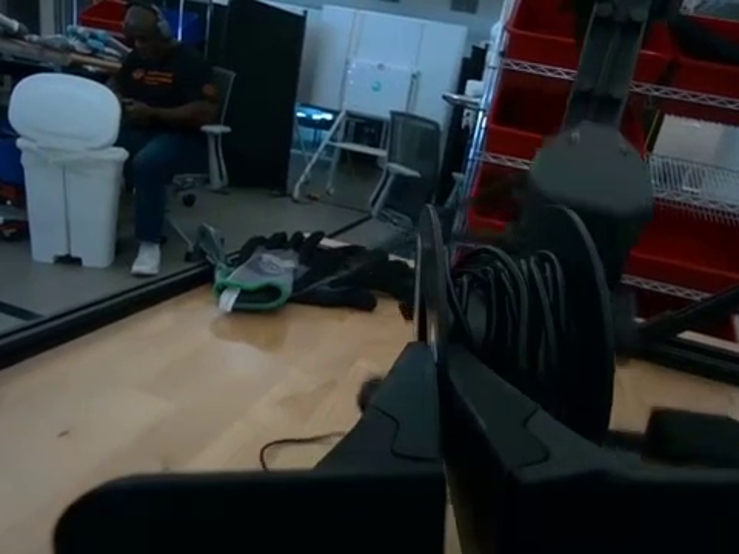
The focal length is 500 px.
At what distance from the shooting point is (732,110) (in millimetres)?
1521

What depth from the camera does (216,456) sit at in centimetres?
31.6

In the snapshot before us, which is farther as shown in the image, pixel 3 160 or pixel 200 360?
pixel 3 160

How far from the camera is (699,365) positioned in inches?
22.24

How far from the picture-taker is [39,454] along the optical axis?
0.29 meters

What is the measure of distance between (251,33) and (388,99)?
4.312 ft

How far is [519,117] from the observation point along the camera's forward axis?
73.81 inches

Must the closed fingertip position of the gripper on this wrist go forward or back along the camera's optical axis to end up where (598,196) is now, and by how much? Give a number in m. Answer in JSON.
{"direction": "forward", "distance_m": 0.127}

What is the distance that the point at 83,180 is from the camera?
2.51m

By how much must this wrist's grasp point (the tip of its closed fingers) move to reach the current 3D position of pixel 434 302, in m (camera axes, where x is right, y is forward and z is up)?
(-0.001, 0.008, 0.014)

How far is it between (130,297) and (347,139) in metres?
4.73

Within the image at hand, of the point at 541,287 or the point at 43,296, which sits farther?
the point at 43,296

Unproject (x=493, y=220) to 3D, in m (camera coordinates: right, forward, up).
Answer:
(0.456, 1.810, 0.206)

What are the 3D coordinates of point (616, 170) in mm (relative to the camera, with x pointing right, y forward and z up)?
(127, 248, 55)

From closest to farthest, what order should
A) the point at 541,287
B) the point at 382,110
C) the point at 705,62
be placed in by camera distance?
the point at 541,287 < the point at 705,62 < the point at 382,110

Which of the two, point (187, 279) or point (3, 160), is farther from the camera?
point (3, 160)

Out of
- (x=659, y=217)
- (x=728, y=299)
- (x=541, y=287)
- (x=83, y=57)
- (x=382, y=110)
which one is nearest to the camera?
(x=541, y=287)

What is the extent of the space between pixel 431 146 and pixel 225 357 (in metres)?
3.11

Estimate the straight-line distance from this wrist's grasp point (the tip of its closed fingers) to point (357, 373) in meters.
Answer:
0.34

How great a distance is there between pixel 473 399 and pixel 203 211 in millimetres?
3823

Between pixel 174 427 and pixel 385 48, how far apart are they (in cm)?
485.7

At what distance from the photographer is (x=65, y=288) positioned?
2369 mm

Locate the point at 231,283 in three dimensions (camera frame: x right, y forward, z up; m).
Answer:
(-0.141, 0.521, -0.007)

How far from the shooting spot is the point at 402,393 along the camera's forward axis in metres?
0.08

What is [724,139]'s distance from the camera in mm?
2005

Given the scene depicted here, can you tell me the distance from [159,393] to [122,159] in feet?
8.32

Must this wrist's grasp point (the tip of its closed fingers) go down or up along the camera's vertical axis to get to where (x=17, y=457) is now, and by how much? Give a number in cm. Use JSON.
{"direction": "down", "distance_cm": 8.2}
